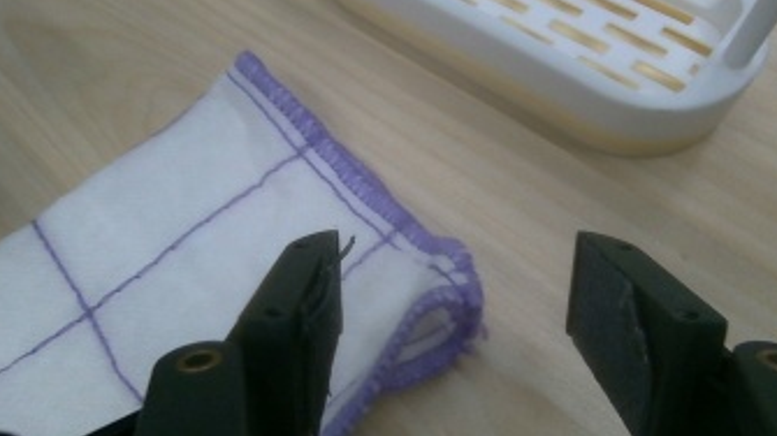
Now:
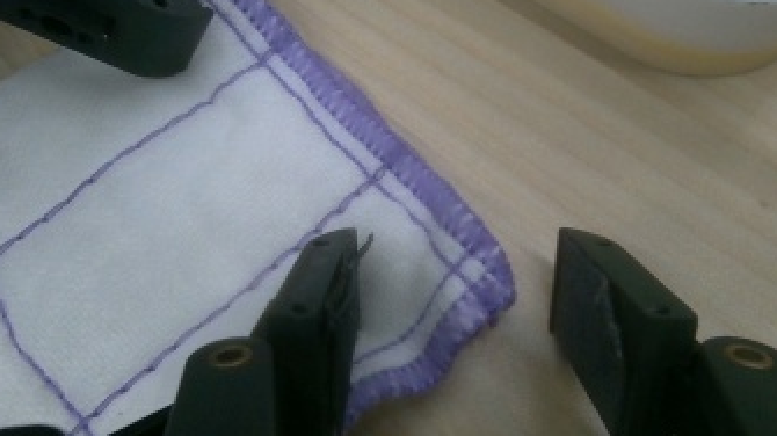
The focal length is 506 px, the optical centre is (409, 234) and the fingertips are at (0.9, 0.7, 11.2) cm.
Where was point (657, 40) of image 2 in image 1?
[600, 133]
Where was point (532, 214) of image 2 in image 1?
[507, 268]
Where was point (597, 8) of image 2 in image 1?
[554, 108]
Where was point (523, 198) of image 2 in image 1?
[500, 255]
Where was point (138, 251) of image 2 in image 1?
[210, 302]
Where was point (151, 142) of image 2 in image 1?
[217, 217]
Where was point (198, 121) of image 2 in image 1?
[252, 200]
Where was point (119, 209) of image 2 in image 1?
[195, 270]
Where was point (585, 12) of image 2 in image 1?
[546, 110]
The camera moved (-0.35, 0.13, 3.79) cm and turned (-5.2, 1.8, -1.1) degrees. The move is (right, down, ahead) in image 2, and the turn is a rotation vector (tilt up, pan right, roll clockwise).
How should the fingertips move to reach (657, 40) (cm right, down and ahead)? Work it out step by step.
Match in image 1: (600, 133)
Lens distortion: small
Corrected for the turn = (600, 133) rotated by (5.2, -1.8, 1.1) degrees = (588, 89)
Disparity in x = 588 - 657 = -69 px
Pixels from centre = 588 - 409 = 179 px
Depth = (focal length · move right - pixels from centre · move ahead) / disparity = (506 · (-0.35) - 179 · 3.79) / (-69) = (-177.1 - 678.41) / (-69) = -855.51 / (-69) = 12.4 cm
Right of the camera = (x - centre x) · depth / focal length = (657 - 409) · 12.4 / 506 = 6.1 cm
Down from the camera = (y - centre y) · depth / focal length = (40 - 234) · 12.4 / 506 = -4.8 cm
Offset = (right, down, depth) - fingertips = (6.1, -4.8, 12.4) - (0.9, 0.7, 11.2) = (5.2, -5.5, 1.2) cm
Would the fingertips close on that exact spot? no
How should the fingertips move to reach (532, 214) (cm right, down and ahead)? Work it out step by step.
Match in image 1: (507, 268)
Lens distortion: small
Corrected for the turn = (507, 268) rotated by (5.2, -1.8, 1.1) degrees = (490, 224)
Disparity in x = 490 - 532 = -42 px
Pixels from centre = 490 - 409 = 81 px
Depth = (focal length · move right - pixels from centre · move ahead) / disparity = (506 · (-0.35) - 81 · 3.79) / (-42) = (-177.1 - 306.99) / (-42) = -484.09 / (-42) = 11.5 cm
Right of the camera = (x - centre x) · depth / focal length = (532 - 409) · 11.5 / 506 = 2.8 cm
Down from the camera = (y - centre y) · depth / focal length = (214 - 234) · 11.5 / 506 = -0.5 cm
Offset = (right, down, depth) - fingertips = (2.8, -0.5, 11.5) - (0.9, 0.7, 11.2) = (1.9, -1.2, 0.3) cm
Would the fingertips close on that exact spot? maybe
